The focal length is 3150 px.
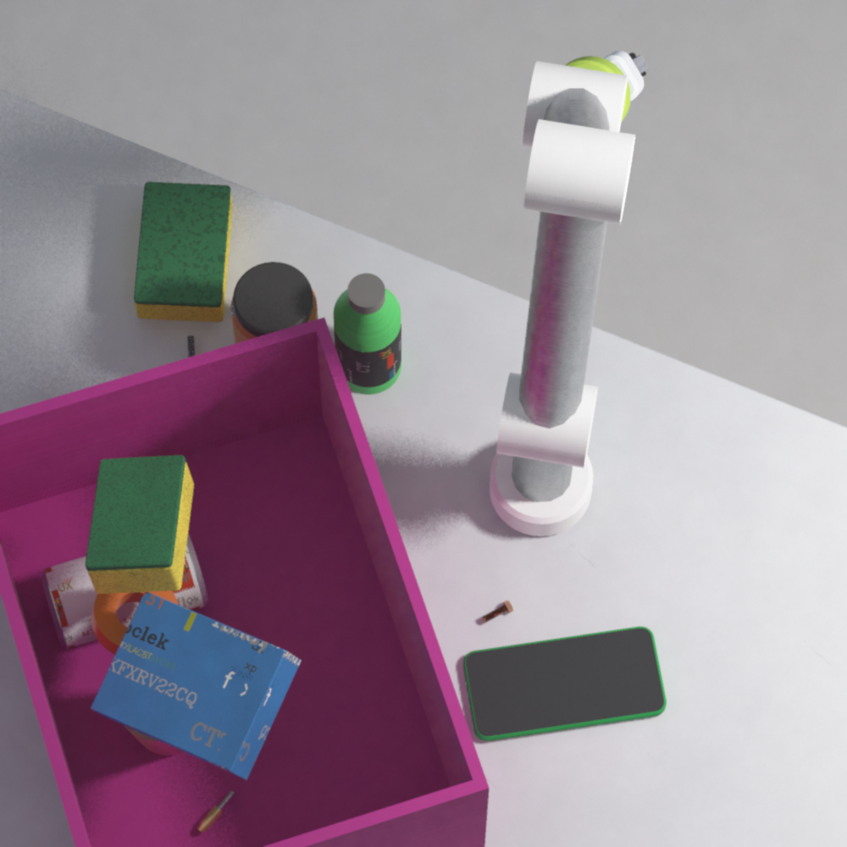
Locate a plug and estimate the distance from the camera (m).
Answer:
(213, 814), 2.459 m

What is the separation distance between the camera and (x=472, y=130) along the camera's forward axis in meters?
3.510

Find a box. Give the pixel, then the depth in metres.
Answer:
(196, 684), 2.356 metres

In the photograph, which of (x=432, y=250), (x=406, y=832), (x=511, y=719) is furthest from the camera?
(x=432, y=250)

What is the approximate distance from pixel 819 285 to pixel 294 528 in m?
1.053

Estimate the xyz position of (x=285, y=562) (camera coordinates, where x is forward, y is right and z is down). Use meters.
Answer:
(2.550, -0.112, 0.113)

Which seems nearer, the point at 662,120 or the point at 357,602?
the point at 357,602

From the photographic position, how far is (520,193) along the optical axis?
347.9cm

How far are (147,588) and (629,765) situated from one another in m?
0.412

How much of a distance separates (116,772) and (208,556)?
195 millimetres

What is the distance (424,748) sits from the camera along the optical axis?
8.165 feet

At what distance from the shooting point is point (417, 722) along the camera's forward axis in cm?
249.7

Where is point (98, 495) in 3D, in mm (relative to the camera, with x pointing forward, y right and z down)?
(2407, -249, 55)

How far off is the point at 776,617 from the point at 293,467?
0.412 meters

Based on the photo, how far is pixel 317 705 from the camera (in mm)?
2503

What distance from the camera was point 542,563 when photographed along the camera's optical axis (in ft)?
8.376

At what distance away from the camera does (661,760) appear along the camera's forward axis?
8.164 feet

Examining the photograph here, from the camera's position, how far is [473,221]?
11.370 feet

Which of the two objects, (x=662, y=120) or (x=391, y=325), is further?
(x=662, y=120)
